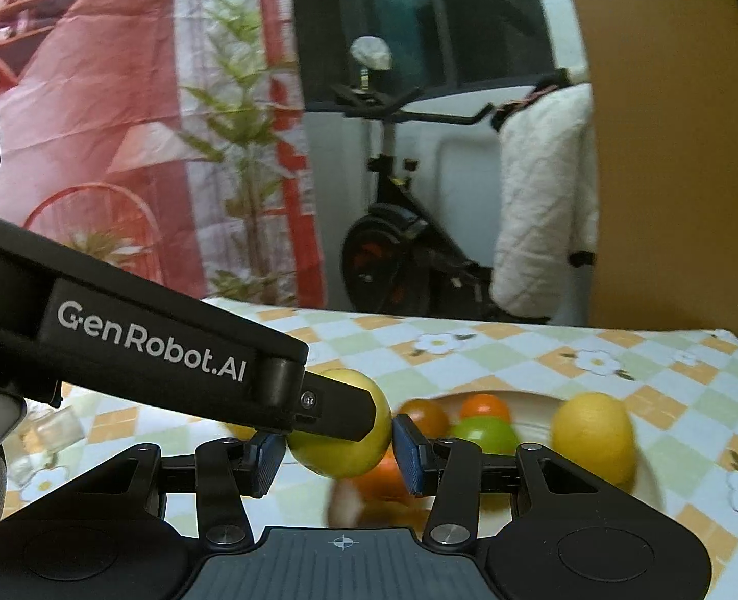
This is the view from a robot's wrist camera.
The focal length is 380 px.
(1) Would you say point (x=475, y=362) or point (x=326, y=388) is farther from the camera?
Solution: point (x=475, y=362)
(2) Is point (x=144, y=34) in front of point (x=301, y=314), as seen from the camera? Yes or no?
Solution: no
(3) Distance of point (x=610, y=443) from the lens? No need to be exact. Write numbers in words.
Solution: seventeen centimetres
